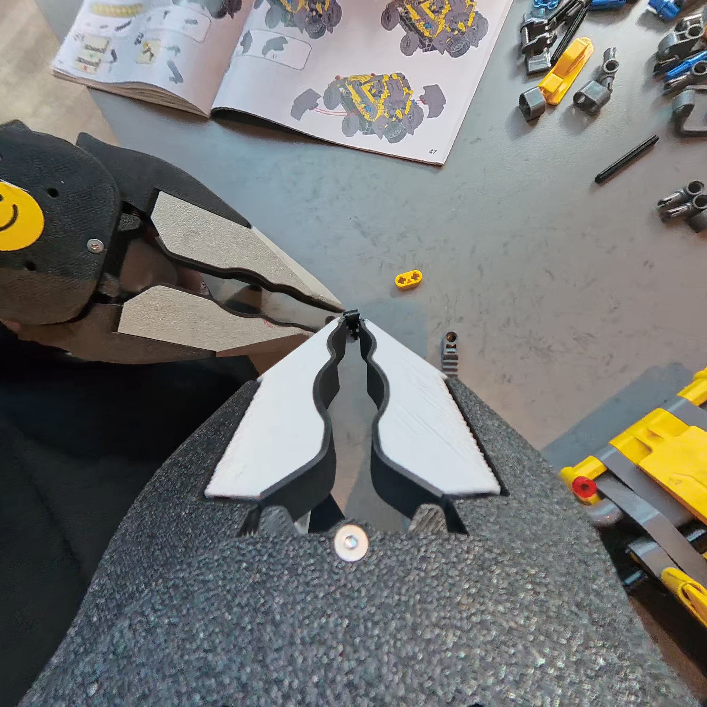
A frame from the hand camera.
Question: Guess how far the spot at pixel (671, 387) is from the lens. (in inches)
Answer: 5.5 in or so.

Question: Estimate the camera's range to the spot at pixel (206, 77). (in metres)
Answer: Maybe 0.218 m.

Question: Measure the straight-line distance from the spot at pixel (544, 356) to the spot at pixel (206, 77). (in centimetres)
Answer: About 29.7 cm.

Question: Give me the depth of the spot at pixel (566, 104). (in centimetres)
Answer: 16.4 cm, roughly.

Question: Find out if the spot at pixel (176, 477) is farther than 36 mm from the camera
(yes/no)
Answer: Yes.

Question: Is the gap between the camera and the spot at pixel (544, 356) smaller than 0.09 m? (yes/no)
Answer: No.

